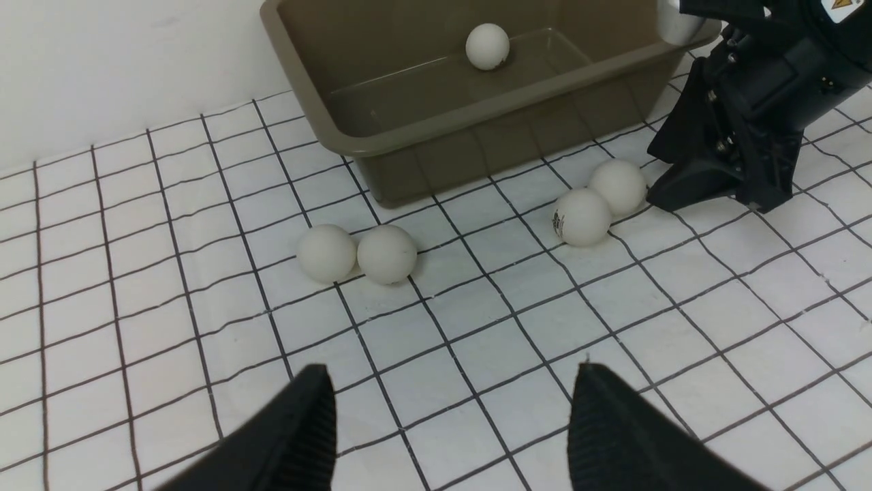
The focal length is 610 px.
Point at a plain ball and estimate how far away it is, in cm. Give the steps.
Position in the image: (385, 249)
Endpoints: (360, 268), (413, 241)
Span in pixels = sqrt((413 - 360)**2 + (268 - 241)**2) = 59 px
Real span ~ 4.0 cm
Depth = focal length * real span / span in pixels = 610 * 4.0 / 59 = 41.4 cm
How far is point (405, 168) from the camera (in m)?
0.430
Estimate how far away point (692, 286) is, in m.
0.415
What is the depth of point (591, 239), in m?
0.427
